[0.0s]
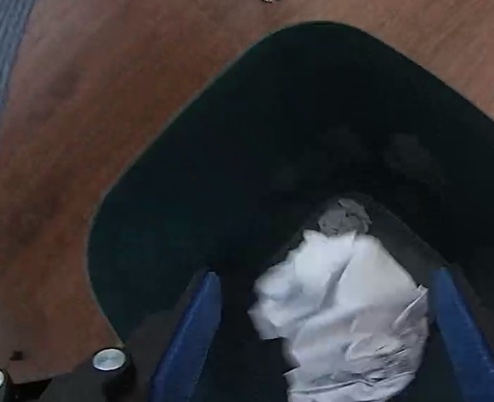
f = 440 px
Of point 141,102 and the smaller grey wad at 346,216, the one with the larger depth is point 141,102.
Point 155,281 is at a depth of 310mm.
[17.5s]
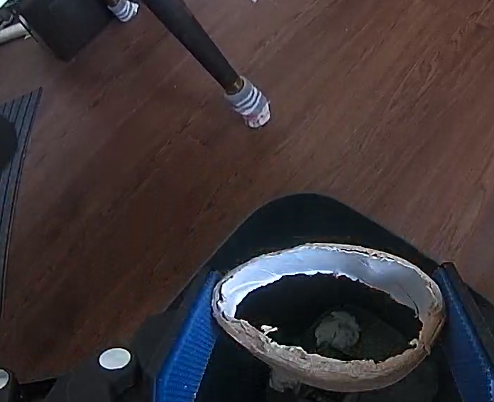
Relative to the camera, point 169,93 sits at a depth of 825mm.
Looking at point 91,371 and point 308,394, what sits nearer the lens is point 91,371.
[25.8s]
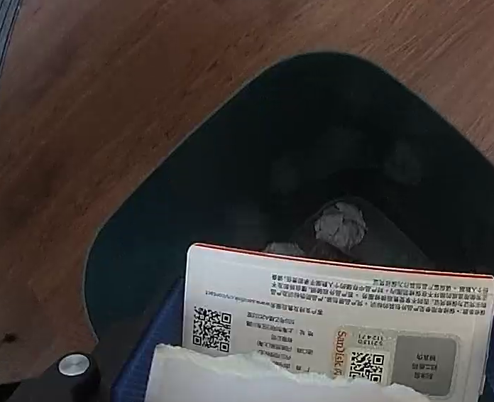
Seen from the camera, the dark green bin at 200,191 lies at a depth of 292mm.
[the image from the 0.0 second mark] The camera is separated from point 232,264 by 441mm.
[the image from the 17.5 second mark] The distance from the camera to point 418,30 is 711mm.
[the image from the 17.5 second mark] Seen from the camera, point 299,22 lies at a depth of 808mm.
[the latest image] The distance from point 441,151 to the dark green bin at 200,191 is 156mm.
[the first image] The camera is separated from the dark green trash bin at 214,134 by 283mm.
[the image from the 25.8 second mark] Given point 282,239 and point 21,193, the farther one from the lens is point 21,193.
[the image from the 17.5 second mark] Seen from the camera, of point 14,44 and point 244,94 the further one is point 14,44.
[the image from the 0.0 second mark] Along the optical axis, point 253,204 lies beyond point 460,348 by 315mm.
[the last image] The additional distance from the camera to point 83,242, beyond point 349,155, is 217mm.
